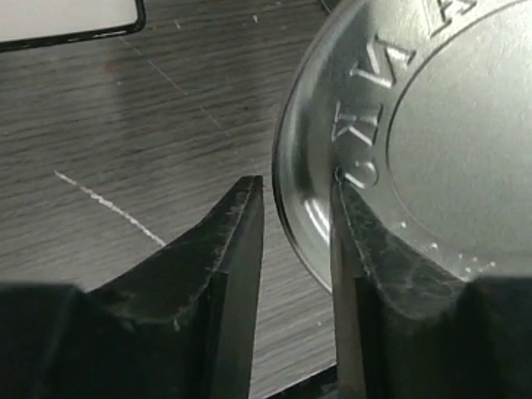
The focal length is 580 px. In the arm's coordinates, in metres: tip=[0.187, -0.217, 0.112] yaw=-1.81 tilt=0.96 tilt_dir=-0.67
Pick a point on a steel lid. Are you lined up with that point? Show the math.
Steel lid: at (523, 91)
Where the gripper would land, going straight down: (292, 191)
Error right in the picture ~ 0.045 m
Error up in the picture ~ 0.026 m
Picture right, in the arm's axes = (cos(yaw), sin(yaw)) = (cos(-1.81), sin(-1.81)) = (-0.237, -0.972)
Picture up, in the arm's axes = (-sin(yaw), cos(yaw)) = (0.972, -0.237)
Move = error right * picture right + error up * picture up = 0.045 * (-0.237, -0.972) + 0.026 * (0.972, -0.237) = (0.015, -0.050) m
New position = tip + move = (0.187, -0.217) + (0.015, -0.050) = (0.202, -0.267) m
Distance to move = sqrt(0.015**2 + (-0.050)**2) = 0.052 m
Lined up (within 0.02 m)? 0.052 >= 0.02, so no
